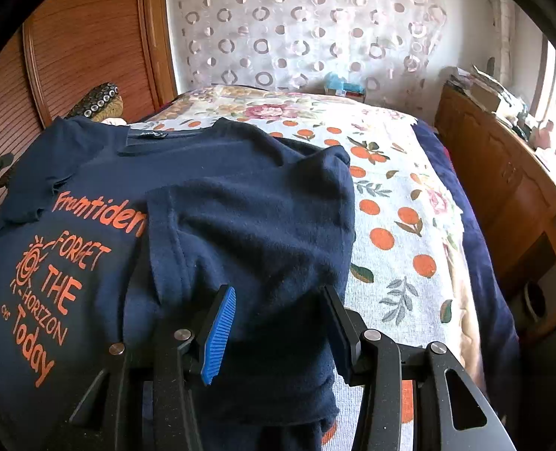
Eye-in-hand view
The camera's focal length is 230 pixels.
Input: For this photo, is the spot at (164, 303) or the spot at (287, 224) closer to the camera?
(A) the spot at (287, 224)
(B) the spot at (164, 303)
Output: (B) the spot at (164, 303)
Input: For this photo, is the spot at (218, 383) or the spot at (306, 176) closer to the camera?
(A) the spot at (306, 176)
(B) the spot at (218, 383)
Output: (B) the spot at (218, 383)
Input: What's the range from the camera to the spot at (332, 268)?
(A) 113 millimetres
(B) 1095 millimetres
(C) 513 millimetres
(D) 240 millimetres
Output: (A) 113 millimetres
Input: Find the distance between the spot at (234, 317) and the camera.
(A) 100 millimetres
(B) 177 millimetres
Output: (A) 100 millimetres
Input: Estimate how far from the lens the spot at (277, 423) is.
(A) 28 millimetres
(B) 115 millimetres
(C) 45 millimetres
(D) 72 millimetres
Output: (D) 72 millimetres
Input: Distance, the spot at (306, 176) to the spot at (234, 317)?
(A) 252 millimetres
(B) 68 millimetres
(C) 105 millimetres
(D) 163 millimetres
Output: (C) 105 millimetres
